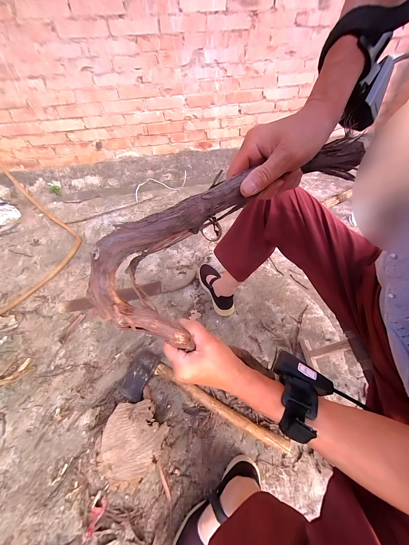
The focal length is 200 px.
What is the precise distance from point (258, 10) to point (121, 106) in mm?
889

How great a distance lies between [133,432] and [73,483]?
0.640ft

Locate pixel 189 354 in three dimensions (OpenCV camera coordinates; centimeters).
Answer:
(-1.8, 9.9, 24.3)

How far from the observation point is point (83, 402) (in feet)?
2.00

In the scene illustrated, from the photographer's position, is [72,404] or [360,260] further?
[72,404]

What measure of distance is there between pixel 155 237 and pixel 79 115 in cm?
144.1

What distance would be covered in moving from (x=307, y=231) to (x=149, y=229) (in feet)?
1.35

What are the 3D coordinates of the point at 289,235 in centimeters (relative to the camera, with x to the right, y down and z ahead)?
(20.8, -9.0, 49.5)

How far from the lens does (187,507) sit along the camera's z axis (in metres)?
0.47

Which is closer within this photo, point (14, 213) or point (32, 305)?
point (32, 305)

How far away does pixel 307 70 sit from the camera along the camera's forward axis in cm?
127.9

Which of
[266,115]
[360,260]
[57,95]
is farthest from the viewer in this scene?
[266,115]

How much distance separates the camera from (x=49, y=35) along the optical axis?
3.015 feet

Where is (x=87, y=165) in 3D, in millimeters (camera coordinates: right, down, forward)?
(-773, -708, 1338)

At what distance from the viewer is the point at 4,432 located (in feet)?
1.88

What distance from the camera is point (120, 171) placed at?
1362mm

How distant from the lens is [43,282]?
0.91 metres

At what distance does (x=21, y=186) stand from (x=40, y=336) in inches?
41.33

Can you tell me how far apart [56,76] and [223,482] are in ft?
5.76

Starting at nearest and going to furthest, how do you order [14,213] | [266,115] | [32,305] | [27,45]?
[32,305], [27,45], [14,213], [266,115]

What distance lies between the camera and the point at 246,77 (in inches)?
47.64

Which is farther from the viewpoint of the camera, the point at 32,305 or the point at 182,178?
the point at 182,178

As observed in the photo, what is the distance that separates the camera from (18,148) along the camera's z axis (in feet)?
3.98
